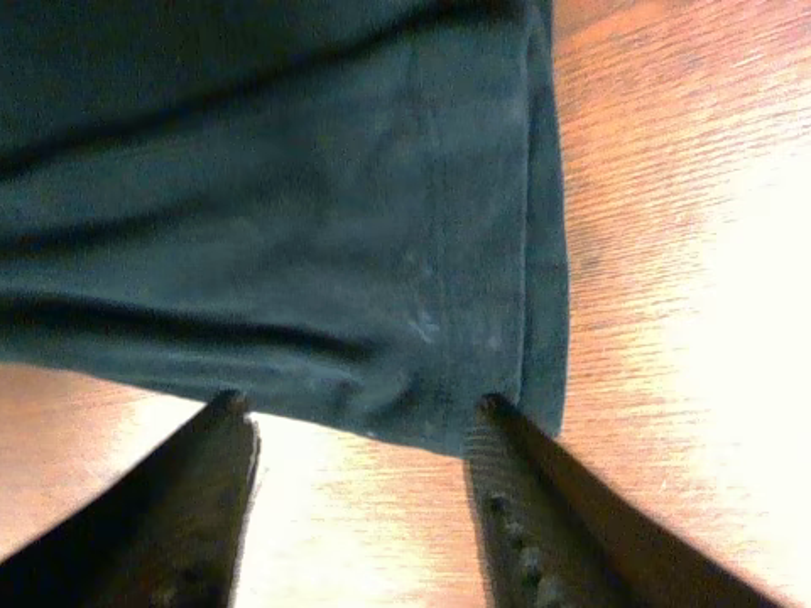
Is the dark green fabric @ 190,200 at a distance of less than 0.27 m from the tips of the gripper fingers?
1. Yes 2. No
1
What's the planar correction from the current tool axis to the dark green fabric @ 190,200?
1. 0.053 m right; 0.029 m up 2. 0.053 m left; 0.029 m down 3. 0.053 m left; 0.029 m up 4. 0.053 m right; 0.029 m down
3
